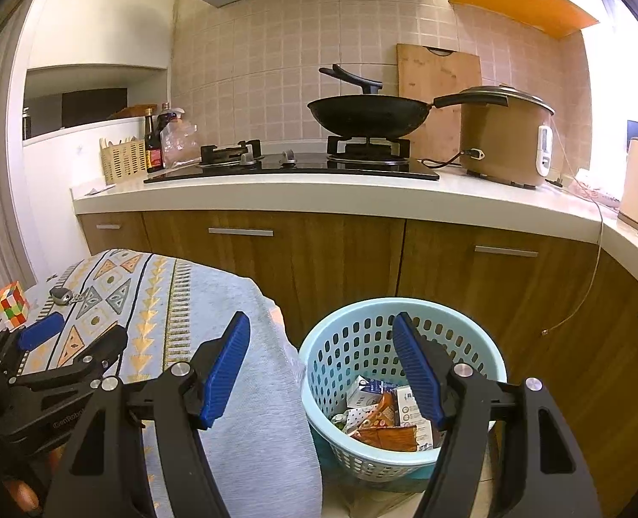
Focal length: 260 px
(1) Depth of the light blue perforated basket at 367,307 from the viewer? [millimetres]
(Use 'n/a' if it's out of view.)
Solution: 396
(2) Point to a rice cooker, then give the depth in millimetres. (Use 'n/a' if it's out of view.)
Solution: 501,137, 439 mm
(3) Report the depth value at the point at 202,128. [millimetres]
Solution: 980
(4) Compare the point at 512,301 with the point at 232,151: which one is closer to the camera?
Solution: point at 512,301
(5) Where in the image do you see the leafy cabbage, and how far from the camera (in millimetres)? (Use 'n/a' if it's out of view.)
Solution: n/a
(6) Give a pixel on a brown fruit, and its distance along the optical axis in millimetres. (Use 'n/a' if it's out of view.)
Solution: n/a
(7) Is there a black wok in view?
Solution: Yes.
